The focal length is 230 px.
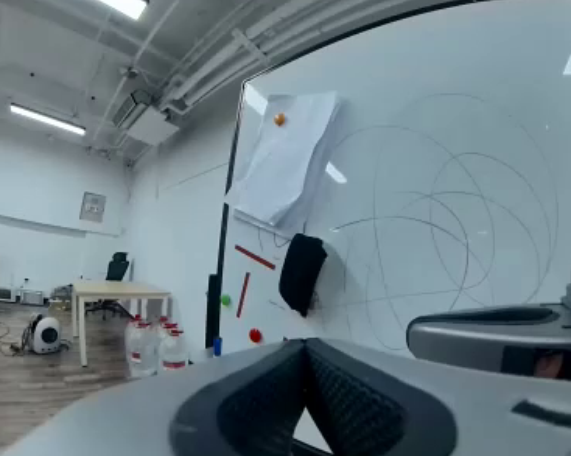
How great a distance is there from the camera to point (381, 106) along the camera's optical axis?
384 mm

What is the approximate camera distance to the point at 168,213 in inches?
114.99

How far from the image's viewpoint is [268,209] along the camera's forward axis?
0.49 metres

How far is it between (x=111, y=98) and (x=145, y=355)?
335.9cm

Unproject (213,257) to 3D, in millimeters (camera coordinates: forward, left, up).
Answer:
(2152, 669, -276)

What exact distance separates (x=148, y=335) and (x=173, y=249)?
1056mm

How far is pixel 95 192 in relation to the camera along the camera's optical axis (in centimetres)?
385.2

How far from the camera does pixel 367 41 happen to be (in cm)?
42.1

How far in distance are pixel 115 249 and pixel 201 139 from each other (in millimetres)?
3056

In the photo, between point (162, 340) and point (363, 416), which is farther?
point (162, 340)

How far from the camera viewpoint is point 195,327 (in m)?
2.22

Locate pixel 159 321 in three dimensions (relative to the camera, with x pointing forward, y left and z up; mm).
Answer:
(2215, 1315, -968)

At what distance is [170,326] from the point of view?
6.744 ft

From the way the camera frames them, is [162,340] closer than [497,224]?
No

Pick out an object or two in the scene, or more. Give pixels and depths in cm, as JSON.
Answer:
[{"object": "eraser", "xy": [301, 273], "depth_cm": 37.1}]

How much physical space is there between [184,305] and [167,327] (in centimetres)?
39.7

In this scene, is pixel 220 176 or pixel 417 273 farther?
pixel 220 176

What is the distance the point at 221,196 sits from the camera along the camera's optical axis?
2.22 metres
